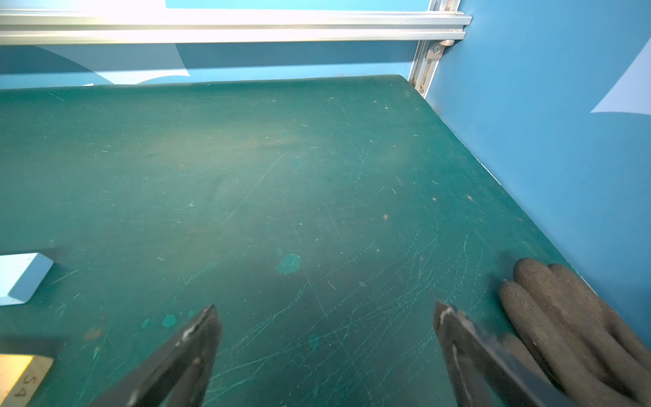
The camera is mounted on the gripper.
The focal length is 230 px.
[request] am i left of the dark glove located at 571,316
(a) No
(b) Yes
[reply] (b)
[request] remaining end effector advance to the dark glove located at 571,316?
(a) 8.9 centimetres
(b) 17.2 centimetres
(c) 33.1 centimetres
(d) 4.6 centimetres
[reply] (d)
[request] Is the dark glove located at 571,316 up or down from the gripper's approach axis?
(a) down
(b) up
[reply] (a)
